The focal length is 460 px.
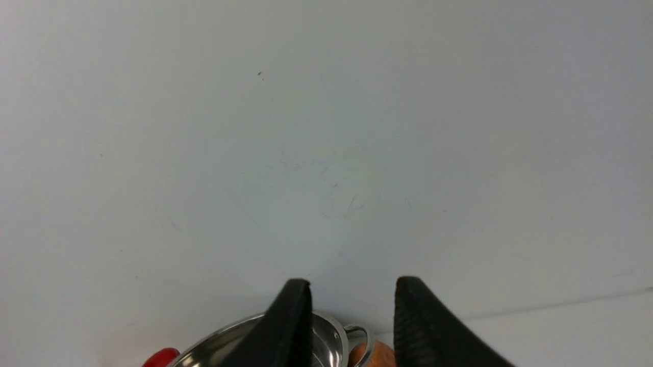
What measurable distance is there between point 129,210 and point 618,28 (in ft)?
2.103

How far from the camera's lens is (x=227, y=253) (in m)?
0.668

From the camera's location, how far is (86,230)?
69.4cm

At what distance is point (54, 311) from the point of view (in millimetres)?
772

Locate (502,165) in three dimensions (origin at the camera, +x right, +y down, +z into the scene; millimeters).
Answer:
(196, -31, 547)

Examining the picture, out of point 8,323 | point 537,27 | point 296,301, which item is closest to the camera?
point 296,301

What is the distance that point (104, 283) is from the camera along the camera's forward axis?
2.392 ft

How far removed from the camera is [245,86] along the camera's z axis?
559mm

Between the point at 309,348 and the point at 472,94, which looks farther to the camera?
the point at 472,94

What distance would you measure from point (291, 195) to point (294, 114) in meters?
0.110

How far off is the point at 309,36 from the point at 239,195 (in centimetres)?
23.3

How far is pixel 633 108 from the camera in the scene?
19.46 inches

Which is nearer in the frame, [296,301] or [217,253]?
[296,301]

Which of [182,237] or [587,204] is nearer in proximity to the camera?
[587,204]

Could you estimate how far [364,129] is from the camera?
1.828ft

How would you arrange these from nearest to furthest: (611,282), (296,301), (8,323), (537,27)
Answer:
(296,301) < (537,27) < (611,282) < (8,323)

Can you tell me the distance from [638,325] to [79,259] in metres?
0.763

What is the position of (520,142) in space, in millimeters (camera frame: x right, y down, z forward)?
(211, -57, 532)

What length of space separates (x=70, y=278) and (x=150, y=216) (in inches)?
7.83

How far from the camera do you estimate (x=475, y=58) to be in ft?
1.643

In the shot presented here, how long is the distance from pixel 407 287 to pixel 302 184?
0.500 m

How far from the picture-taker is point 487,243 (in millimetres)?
593

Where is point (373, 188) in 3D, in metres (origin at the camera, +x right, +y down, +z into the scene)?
(0.048, -0.005, 0.588)
